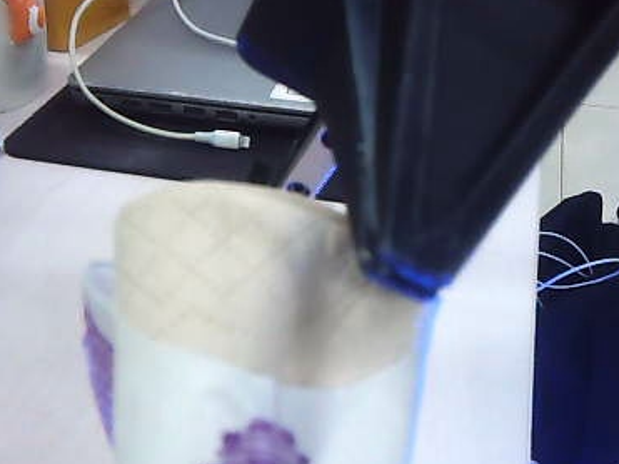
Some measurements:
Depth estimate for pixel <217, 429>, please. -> It's roughly 3.3 in from the lens.
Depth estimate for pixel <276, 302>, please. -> It's roughly 3.7 in from the lens.
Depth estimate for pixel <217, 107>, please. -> It's roughly 18.2 in from the lens.
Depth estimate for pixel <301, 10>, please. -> It's roughly 5.7 in from the lens.
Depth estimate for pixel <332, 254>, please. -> It's roughly 4.0 in from the lens.
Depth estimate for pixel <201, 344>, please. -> It's roughly 3.5 in from the lens.
